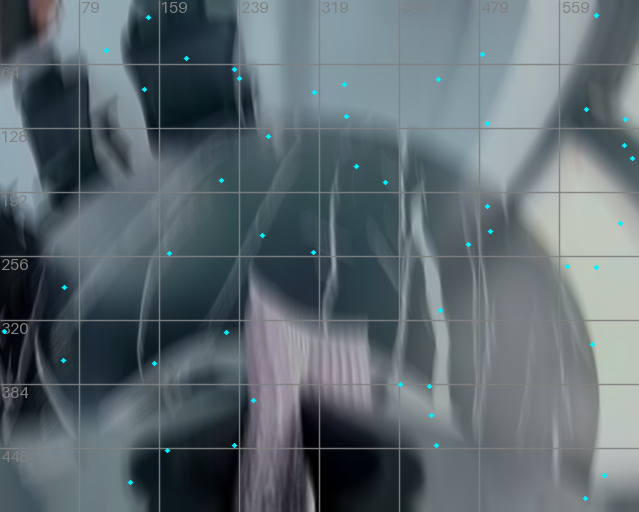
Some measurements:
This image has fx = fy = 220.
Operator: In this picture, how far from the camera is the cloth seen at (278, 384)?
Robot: Around 8.9 centimeters.
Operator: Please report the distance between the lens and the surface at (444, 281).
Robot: Roughly 18.9 centimeters from the viewpoint.
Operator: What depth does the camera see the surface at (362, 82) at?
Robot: Depth: 50.8 centimeters.
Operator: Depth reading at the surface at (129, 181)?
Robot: Looks like 26.5 centimeters.
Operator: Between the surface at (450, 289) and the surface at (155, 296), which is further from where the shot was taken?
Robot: The surface at (450, 289), I'd say.
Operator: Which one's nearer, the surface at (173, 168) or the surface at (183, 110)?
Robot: The surface at (173, 168) is nearer the lens.
